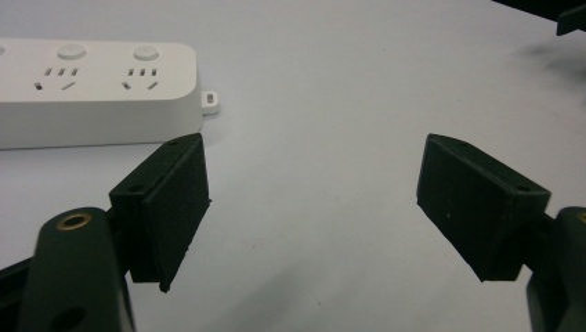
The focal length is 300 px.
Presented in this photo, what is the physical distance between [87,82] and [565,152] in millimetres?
326

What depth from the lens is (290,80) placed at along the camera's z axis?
0.248 metres

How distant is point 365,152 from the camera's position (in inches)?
7.73

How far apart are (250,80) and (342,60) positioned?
0.098m

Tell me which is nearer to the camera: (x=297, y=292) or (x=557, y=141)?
(x=297, y=292)

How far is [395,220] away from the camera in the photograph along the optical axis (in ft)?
0.529

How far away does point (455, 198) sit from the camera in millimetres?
88

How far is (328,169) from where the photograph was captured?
18.2 centimetres

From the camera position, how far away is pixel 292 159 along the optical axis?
0.184 m

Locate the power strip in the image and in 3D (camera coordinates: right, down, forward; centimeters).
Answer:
(97,89), at (-10.5, -4.1, 15.9)

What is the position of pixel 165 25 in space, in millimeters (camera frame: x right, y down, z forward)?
(-124, -136, 289)

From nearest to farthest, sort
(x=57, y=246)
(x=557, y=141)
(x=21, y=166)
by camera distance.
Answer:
(x=57, y=246) → (x=21, y=166) → (x=557, y=141)

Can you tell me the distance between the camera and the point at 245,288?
0.127 meters

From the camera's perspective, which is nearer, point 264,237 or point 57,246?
point 57,246

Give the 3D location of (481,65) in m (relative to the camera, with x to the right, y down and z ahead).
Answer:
(0.201, -0.107, 0.318)

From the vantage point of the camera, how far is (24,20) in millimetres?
262

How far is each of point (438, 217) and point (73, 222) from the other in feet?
0.333

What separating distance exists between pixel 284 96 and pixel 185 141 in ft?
0.470
